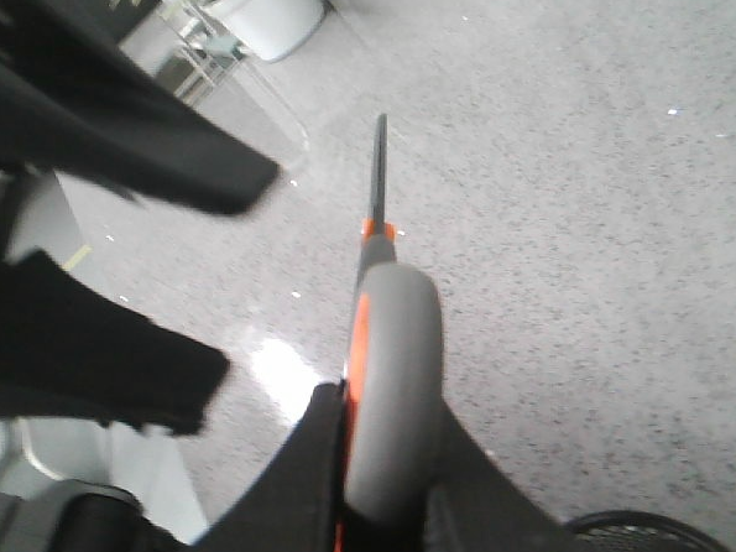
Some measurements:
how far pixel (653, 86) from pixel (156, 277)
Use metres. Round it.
They're about 0.60 m apart.
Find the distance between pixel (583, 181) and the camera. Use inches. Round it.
Its depth is about 17 in.
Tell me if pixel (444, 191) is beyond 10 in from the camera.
yep
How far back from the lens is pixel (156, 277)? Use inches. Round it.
I'd say 31 in.
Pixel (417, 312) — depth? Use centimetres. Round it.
The camera is 8 cm from pixel (417, 312).
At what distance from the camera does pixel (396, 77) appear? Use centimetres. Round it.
About 72 cm.
